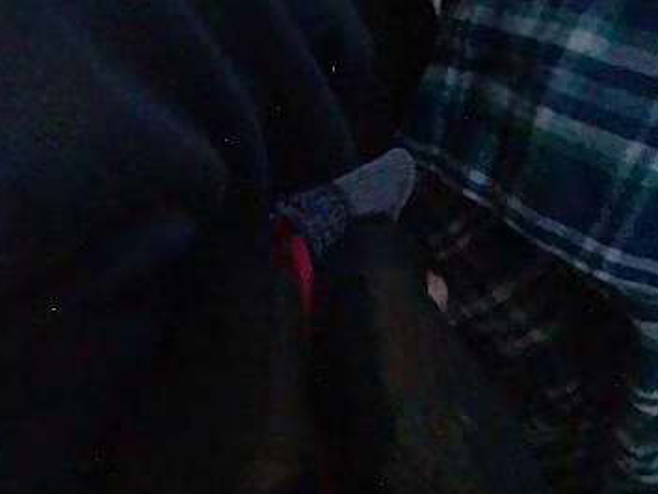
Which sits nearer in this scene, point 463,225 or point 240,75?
point 240,75

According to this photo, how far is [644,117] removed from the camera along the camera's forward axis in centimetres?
11.2

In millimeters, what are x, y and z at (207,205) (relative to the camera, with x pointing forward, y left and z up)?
(77, 13, 4)

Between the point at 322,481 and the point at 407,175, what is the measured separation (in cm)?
6.2

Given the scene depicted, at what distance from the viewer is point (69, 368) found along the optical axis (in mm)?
73

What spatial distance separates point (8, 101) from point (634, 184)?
0.087 metres

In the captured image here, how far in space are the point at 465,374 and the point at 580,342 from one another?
70mm

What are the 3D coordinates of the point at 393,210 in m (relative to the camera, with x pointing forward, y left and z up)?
(0.110, -0.009, 0.005)

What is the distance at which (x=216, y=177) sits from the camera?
0.076m

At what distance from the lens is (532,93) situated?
11.7 centimetres

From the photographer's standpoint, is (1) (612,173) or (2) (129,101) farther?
(1) (612,173)

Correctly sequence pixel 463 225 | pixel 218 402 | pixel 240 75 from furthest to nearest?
1. pixel 463 225
2. pixel 240 75
3. pixel 218 402

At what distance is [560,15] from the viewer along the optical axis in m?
0.117

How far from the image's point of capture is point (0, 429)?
73 millimetres

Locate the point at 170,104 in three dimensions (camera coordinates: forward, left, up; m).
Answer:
(0.074, 0.016, 0.014)

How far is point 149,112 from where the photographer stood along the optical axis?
6.9 cm

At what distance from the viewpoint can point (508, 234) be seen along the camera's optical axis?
0.126 m

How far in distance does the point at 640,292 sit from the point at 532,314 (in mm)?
21

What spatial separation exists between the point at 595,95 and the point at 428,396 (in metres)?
0.068

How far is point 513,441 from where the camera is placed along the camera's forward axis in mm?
66

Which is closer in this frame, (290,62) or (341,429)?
(341,429)

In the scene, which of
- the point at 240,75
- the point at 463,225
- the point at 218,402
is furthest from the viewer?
the point at 463,225

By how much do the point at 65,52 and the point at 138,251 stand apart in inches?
0.78
